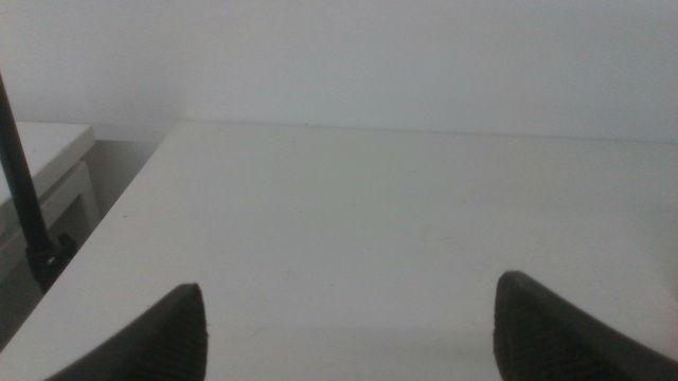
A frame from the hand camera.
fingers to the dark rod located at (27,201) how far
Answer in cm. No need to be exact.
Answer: The distance from the fingertips to the dark rod located at (27,201) is 41 centimetres.
